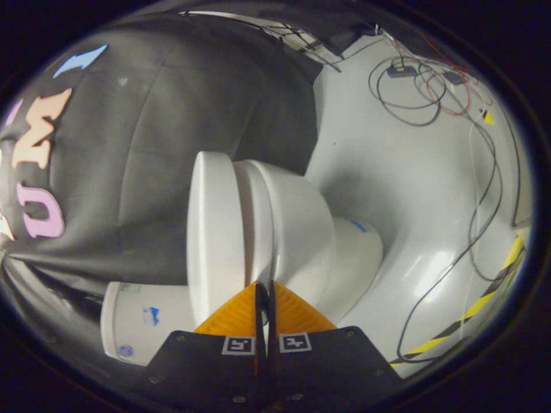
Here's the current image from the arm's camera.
In camera coordinates, the dark cloth wall near (166, 132) has a depth of 0.510 metres.
From where the picture was taken, the pale floor near (407, 189) is about 0.342 metres away.
A string stretched from the cistern near (137, 327) to the pale floor near (407, 189) would measure 0.759 metres.
The depth at the cistern near (137, 327) is 0.282 metres.
distance from the dark cloth wall near (166, 132) to the spot at pixel (399, 318) is roughly 0.880 metres
The estimated distance from the spot at pixel (411, 197) to the spot at pixel (376, 123) is 0.255 metres.
A straight line from the spot at pixel (277, 83) to the spot at pixel (275, 94) would be 0.066 metres long.
Of the spot at pixel (326, 335) and the spot at pixel (277, 83), the one in front from the camera's view is the spot at pixel (326, 335).
